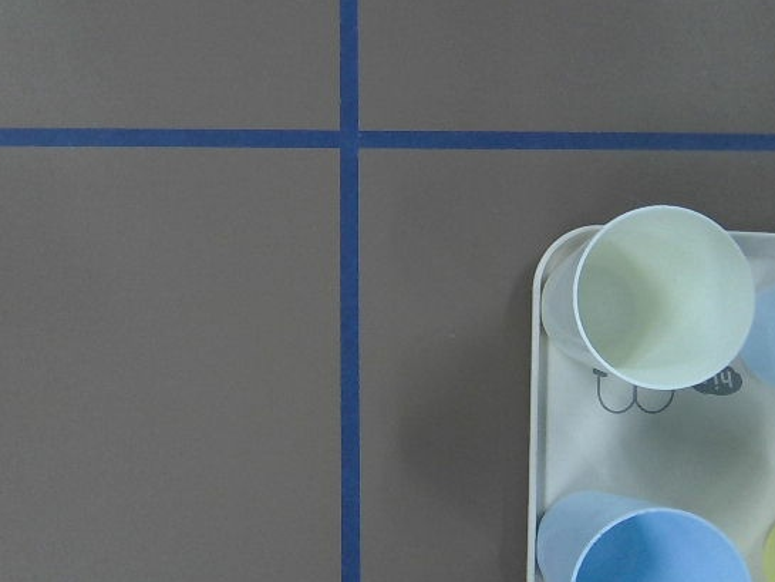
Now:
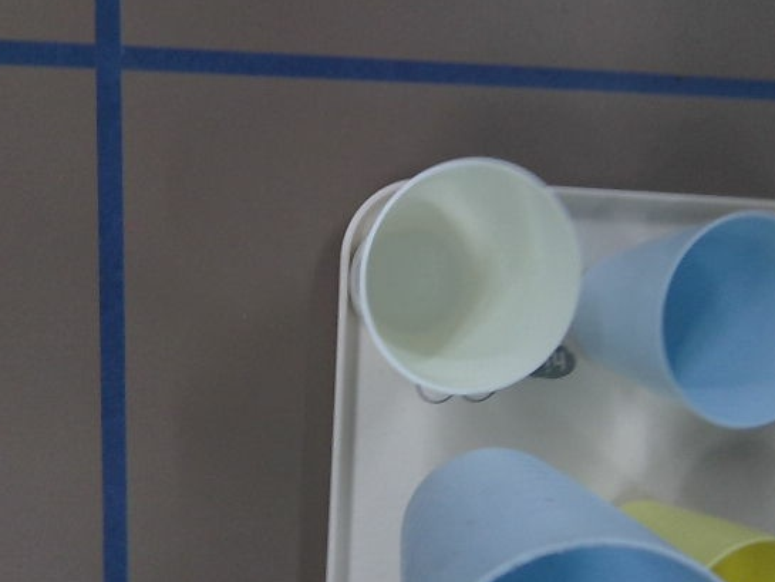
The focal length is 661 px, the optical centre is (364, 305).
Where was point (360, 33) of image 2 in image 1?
[543, 110]
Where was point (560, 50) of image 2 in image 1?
[714, 114]
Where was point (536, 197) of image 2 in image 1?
[714, 235]
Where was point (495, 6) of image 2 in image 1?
[655, 82]
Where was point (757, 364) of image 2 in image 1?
out of view
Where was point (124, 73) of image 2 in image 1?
[361, 151]
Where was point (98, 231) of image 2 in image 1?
[341, 271]
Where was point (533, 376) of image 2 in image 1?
[706, 390]
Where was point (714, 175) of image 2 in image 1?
out of view
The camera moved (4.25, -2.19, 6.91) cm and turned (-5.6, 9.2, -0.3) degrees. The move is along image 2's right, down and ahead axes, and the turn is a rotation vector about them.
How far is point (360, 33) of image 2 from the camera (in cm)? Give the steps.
Match in image 1: (543, 110)
Lens distortion: small
Without the rotation = (543, 110) rotated by (5.6, -9.2, 0.3) degrees = (438, 45)
Shift in x = 438 − 360 = 78 px
Pixels from centre = 438 − 364 = 74 px
Depth = (focal length × move right − pixels from centre × move ahead) / shift = (661 × 4.25 − 74 × 6.91) / 78 = (2809.25 − 511.34) / 78 = 2297.91 / 78 = 29.5 cm
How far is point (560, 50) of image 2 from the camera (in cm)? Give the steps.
Match in image 1: (714, 114)
Lens distortion: small
Without the rotation = (714, 114) rotated by (5.6, -9.2, 0.3) degrees = (598, 59)
Shift in x = 598 − 560 = 38 px
Pixels from centre = 598 − 364 = 234 px
Depth = (focal length × move right − pixels from centre × move ahead) / shift = (661 × 4.25 − 234 × 6.91) / 38 = (2809.25 − 1616.94) / 38 = 1192.31 / 38 = 31.4 cm
